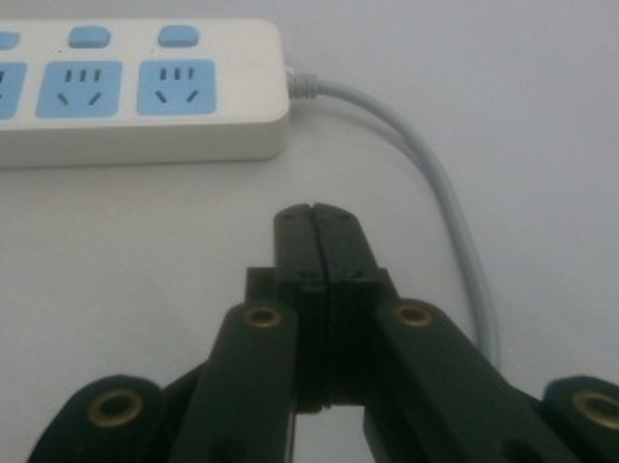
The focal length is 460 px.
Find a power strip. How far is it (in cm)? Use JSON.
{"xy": [93, 89], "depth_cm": 20.2}
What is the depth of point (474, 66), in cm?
27.1
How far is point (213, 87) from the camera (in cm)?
20.8
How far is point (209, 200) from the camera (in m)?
0.213
